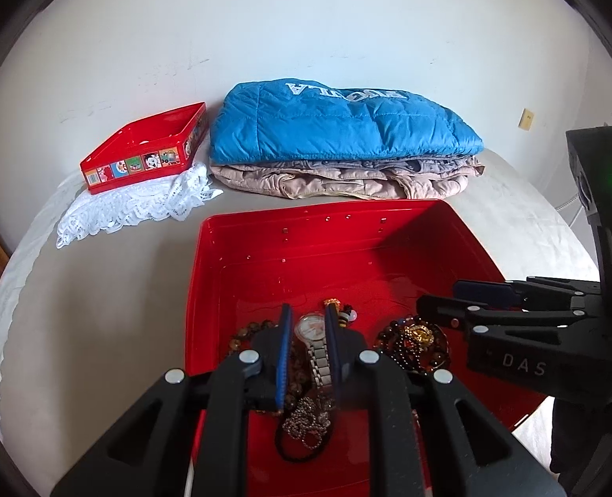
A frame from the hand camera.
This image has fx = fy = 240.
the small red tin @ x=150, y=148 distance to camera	303 mm
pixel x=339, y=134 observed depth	308 mm
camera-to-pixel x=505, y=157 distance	678 mm
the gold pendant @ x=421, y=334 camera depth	186 mm
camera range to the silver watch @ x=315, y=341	173 mm
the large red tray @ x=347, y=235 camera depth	248 mm
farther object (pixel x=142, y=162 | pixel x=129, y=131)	pixel x=129, y=131
